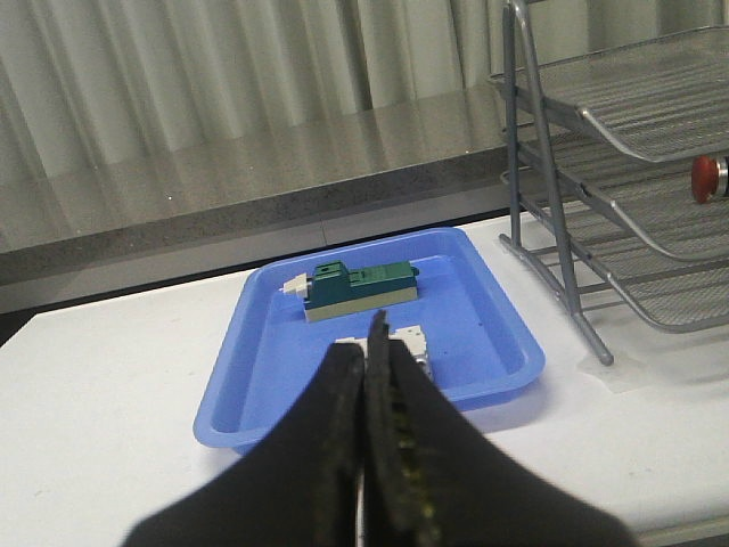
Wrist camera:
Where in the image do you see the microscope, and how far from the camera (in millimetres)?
No microscope in view.
Please tell me the depth of the blue tray located at 234,376 as seen from the camera. In millimetres, please. Roughly is fine. Leave out the unit.
482
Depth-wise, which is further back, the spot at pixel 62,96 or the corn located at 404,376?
Corn not visible.
